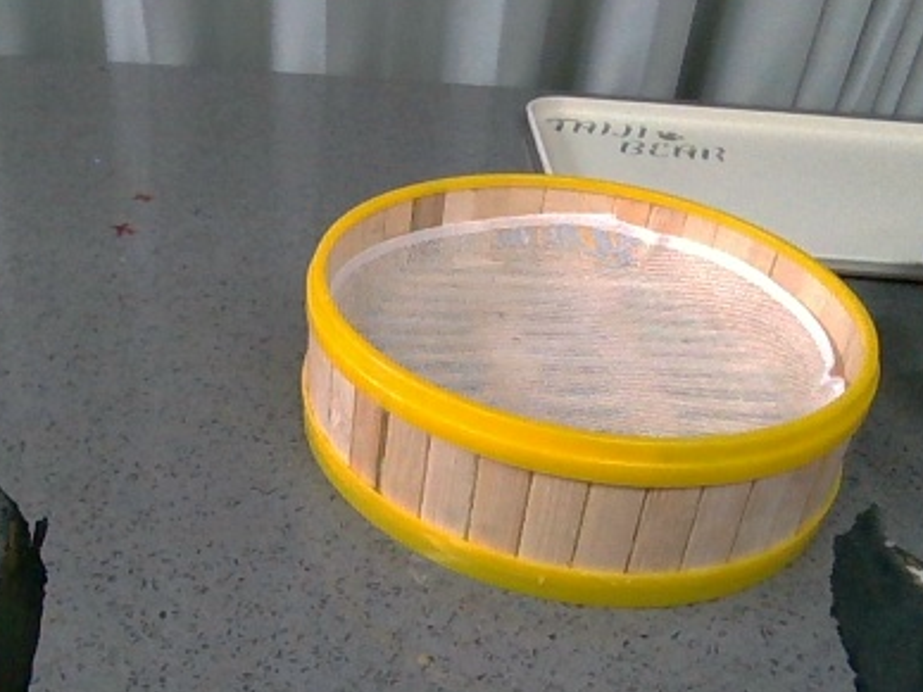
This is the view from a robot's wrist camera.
From the hand's current position, the steamer basket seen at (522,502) is to the right.
The along-axis distance from the fingertips to the steamer basket works out to 16.1 cm.
